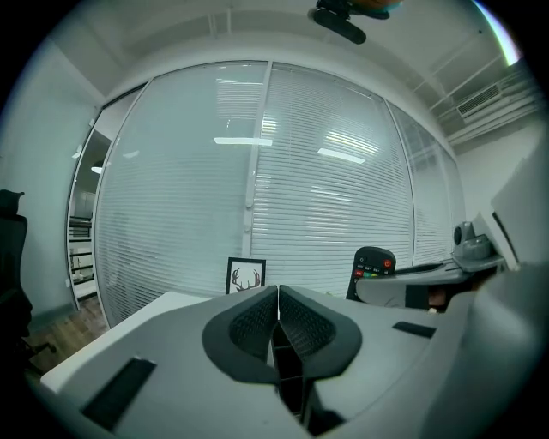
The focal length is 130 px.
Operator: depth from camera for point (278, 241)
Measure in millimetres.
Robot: The range from the camera to point (278, 241) is 550 millimetres.
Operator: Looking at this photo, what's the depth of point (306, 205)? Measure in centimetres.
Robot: Point (306, 205) is at a depth of 57.6 centimetres.
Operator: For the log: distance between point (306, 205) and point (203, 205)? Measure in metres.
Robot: The Euclidean distance from point (306, 205) to point (203, 205) measures 0.459 metres.
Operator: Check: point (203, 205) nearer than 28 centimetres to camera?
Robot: No
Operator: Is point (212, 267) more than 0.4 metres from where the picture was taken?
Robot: Yes
